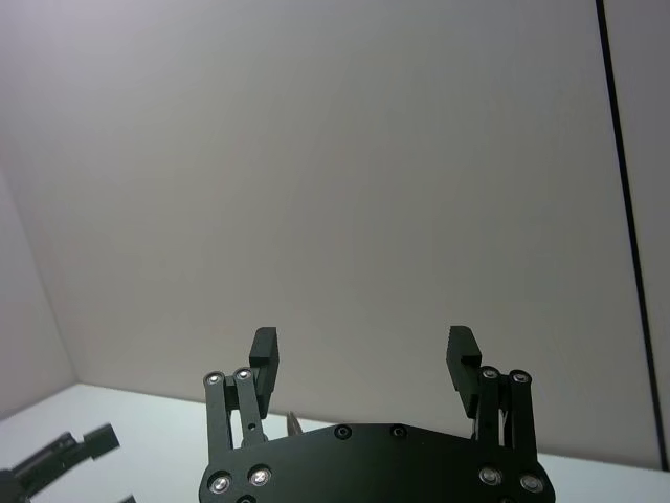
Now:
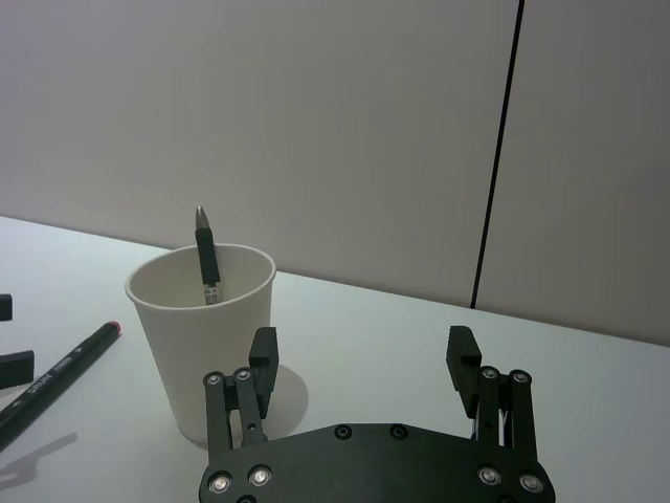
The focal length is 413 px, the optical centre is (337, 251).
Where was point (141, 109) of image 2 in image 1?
[236, 282]
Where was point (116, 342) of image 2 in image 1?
out of view
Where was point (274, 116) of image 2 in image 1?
[360, 270]
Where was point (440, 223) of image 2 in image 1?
[582, 361]
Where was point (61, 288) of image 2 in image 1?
[176, 480]
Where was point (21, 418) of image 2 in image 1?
out of view
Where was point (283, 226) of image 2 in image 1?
[391, 382]
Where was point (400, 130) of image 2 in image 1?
[502, 262]
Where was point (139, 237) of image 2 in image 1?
hidden
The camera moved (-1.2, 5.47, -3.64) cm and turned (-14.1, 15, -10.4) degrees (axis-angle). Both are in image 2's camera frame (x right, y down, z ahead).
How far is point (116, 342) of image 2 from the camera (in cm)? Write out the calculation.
Same point in image 1: out of view, so can't triangulate
Depth ≈ 37.1 cm
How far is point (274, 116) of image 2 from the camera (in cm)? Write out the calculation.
Same point in image 1: (360, 270)
Lens distortion: small
Corrected for the turn = (360, 270) rotated by (14.1, -15, 10.4) degrees = (256, 160)
Shift in y = 160 - 116 = 44 px
Pixels from centre = 160 - 251 = -91 px
Depth = (focal length · move down - pixels from centre · move ahead) / shift = (413 · 5.47 - (-91) · (-3.64)) / 44 = (2259.11 - 331.24) / 44 = 1927.87 / 44 = 43.8 cm
